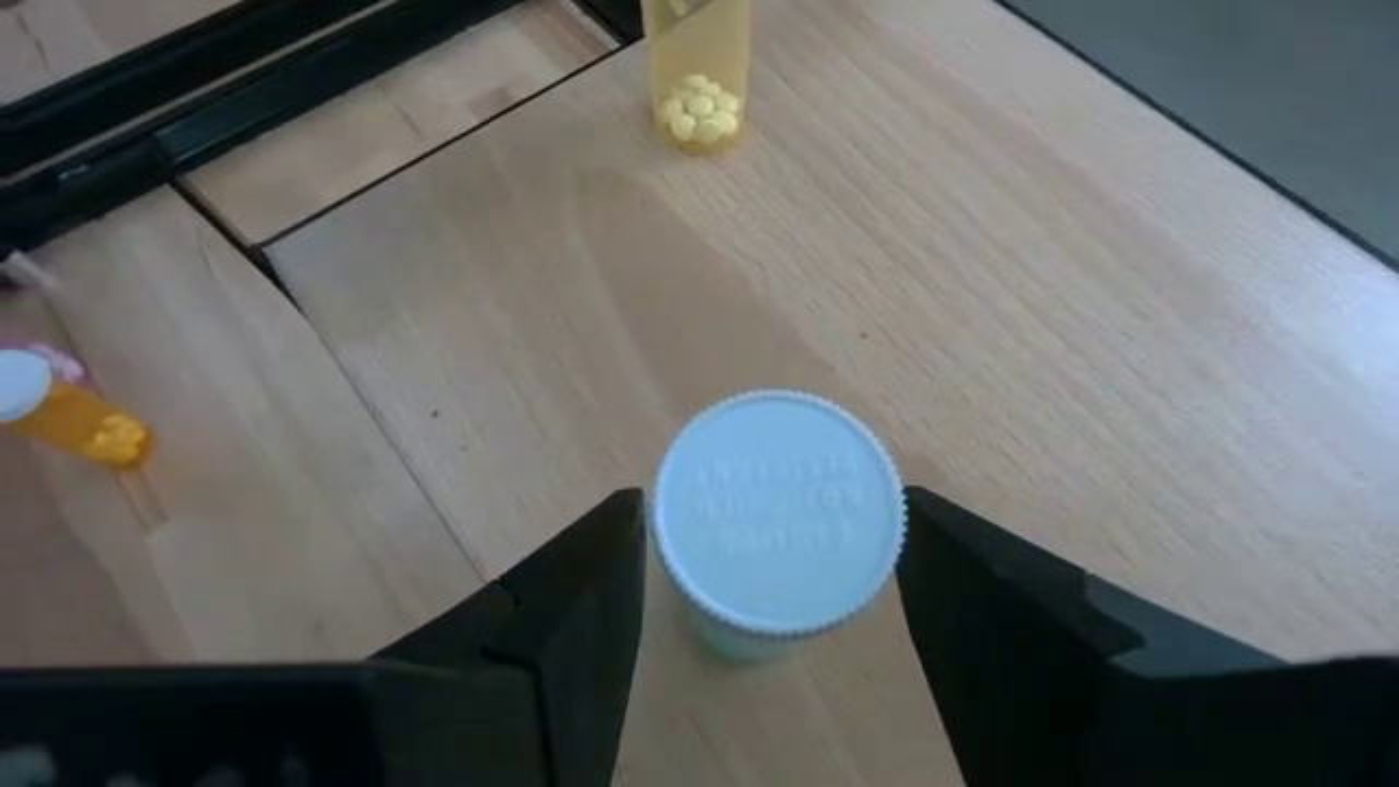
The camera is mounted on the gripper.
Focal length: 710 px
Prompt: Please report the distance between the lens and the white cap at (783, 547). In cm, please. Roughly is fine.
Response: 8 cm.

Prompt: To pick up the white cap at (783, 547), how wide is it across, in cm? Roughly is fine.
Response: 3 cm.

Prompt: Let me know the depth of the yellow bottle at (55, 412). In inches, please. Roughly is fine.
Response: 10 in.

